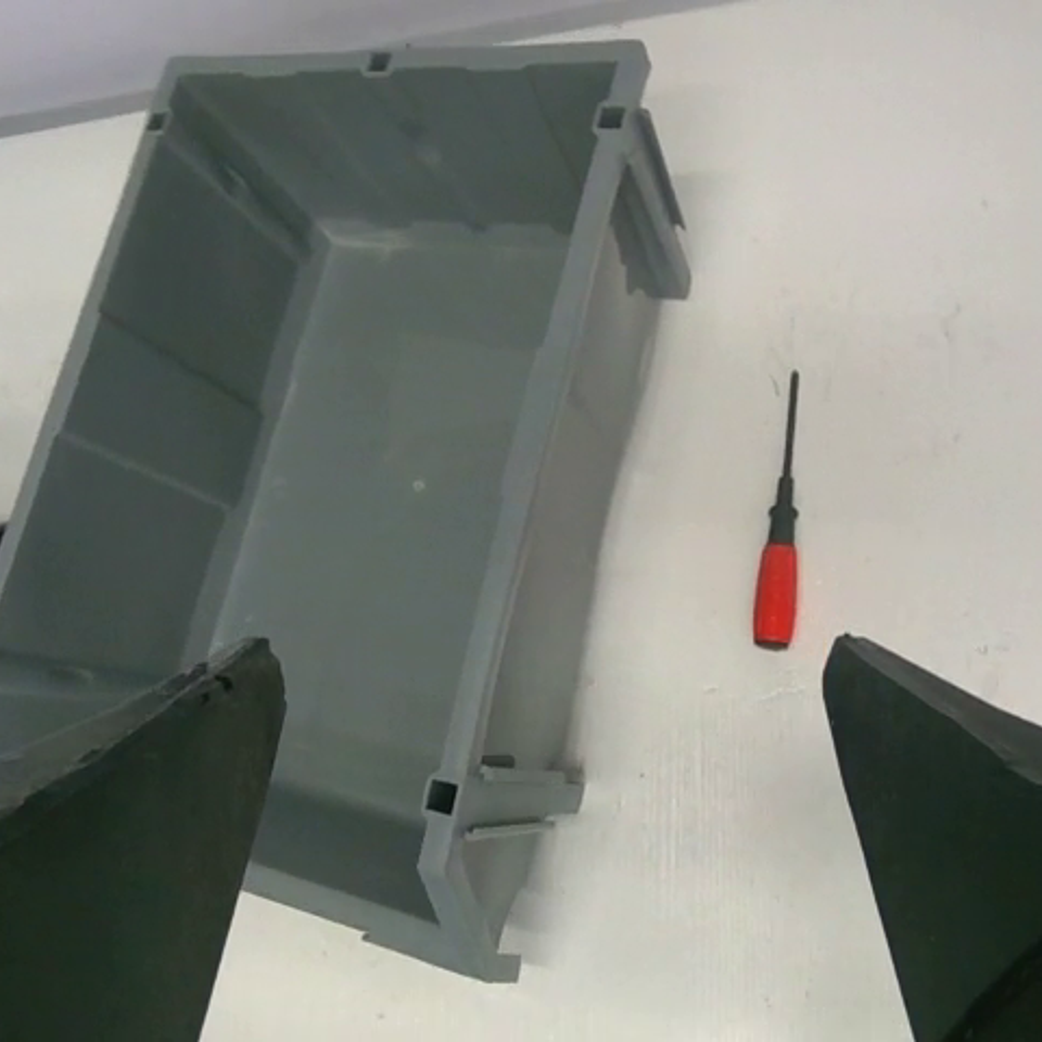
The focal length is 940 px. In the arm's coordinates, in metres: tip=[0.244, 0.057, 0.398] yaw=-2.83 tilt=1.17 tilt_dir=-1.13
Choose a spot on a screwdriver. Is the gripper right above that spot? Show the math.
Screwdriver: at (776, 587)
Going straight down, the gripper lands at: (771, 749)
Offset right in the image ≈ 0.009 m
Offset up in the image ≈ 0.085 m
Image right, in the arm's axes = (cos(yaw), sin(yaw)) = (cos(-2.83), sin(-2.83)) = (-0.952, -0.307)
Image up, in the arm's axes = (-sin(yaw), cos(yaw)) = (0.307, -0.952)
Move = offset right * image right + offset up * image up = 0.009 * (-0.952, -0.307) + 0.085 * (0.307, -0.952) = (0.018, -0.084) m
Goal = tip + move = (0.244, 0.057) + (0.018, -0.084) = (0.262, -0.027) m
Length of the move = sqrt(0.018^2 + (-0.084)^2) = 0.086 m
Lined up (within 0.02 m)? 0.086 >= 0.02, so no
